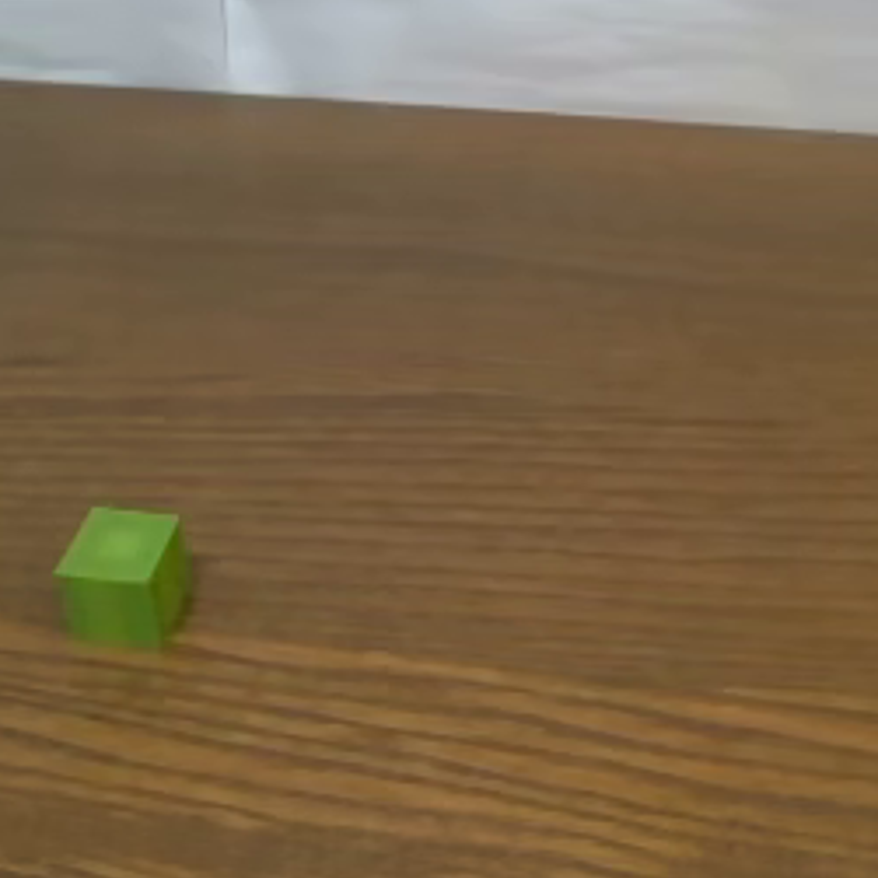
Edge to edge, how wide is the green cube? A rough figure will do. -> 3 centimetres, roughly.
